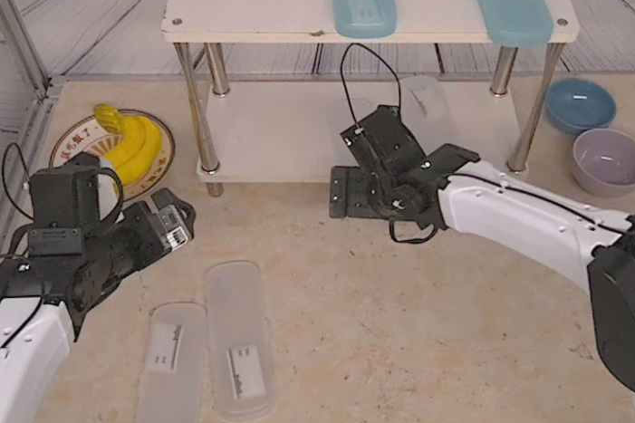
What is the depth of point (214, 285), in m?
0.964
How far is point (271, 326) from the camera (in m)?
0.927
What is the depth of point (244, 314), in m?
0.937
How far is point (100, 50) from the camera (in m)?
1.234
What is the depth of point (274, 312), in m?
0.944
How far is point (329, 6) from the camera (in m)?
0.824
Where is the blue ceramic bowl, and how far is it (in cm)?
(575, 106), 116.9 cm
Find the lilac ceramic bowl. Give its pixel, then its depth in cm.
(606, 162), 107.7 cm
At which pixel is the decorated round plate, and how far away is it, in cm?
(84, 136), 114.5 cm
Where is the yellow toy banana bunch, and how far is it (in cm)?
(134, 149), 106.5 cm
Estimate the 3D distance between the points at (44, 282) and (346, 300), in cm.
48.1
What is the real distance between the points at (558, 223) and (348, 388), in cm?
43.1
